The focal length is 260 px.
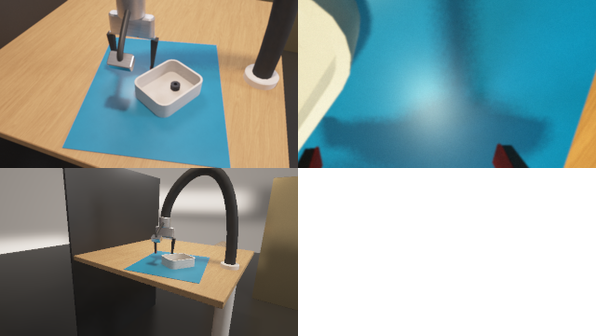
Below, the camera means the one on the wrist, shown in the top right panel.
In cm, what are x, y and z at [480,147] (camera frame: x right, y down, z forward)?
(2.1, 4.3, 18.8)

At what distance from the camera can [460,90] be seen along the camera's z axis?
15.9cm

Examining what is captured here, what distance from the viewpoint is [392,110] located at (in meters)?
0.16

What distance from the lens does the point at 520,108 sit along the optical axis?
17.6 centimetres

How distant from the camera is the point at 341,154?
168mm

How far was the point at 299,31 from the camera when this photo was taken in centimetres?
11.5

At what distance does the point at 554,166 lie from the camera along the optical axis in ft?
0.70

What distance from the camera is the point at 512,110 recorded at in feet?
0.58

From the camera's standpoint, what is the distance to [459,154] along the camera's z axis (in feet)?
0.62

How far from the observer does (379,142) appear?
0.553 ft
